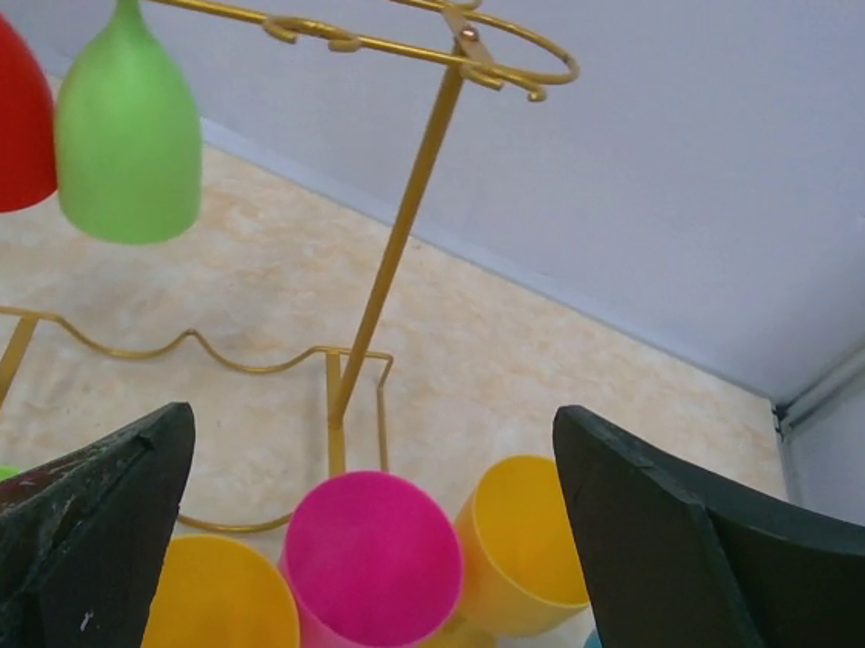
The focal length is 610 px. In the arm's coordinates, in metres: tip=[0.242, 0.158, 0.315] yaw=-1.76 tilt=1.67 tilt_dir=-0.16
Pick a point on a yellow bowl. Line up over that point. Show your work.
Yellow bowl: pixel (223, 631)
Spot straight below the gripper: (289, 623)
Error right in the image ≈ -0.024 m
Error up in the image ≈ 0.016 m
Image right, in the arm's axes = (cos(yaw), sin(yaw)) = (cos(-1.76), sin(-1.76)) = (-0.188, -0.982)
Image up, in the arm's axes = (-sin(yaw), cos(yaw)) = (0.982, -0.188)
Move = error right * image right + error up * image up = -0.024 * (-0.188, -0.982) + 0.016 * (0.982, -0.188) = (0.020, 0.021) m
Goal = tip + move = (0.242, 0.158) + (0.020, 0.021) = (0.262, 0.179) m
Length of the move = sqrt(0.020^2 + 0.021^2) = 0.029 m
Lined up already (within 0.02 m)? 0.029 >= 0.02, so no
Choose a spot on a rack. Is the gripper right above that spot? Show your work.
Rack: pixel (470, 62)
Spot straight below the gripper: (289, 623)
Error right in the image ≈ 0.026 m
Error up in the image ≈ 0.150 m
Image right, in the arm's axes = (cos(yaw), sin(yaw)) = (cos(-1.76), sin(-1.76)) = (-0.188, -0.982)
Image up, in the arm's axes = (-sin(yaw), cos(yaw)) = (0.982, -0.188)
Move = error right * image right + error up * image up = 0.026 * (-0.188, -0.982) + 0.150 * (0.982, -0.188) = (0.142, -0.054) m
Goal = tip + move = (0.242, 0.158) + (0.142, -0.054) = (0.384, 0.104) m
Length of the move = sqrt(0.142^2 + (-0.054)^2) = 0.152 m
Lined up (within 0.02 m)? 0.152 >= 0.02, so no
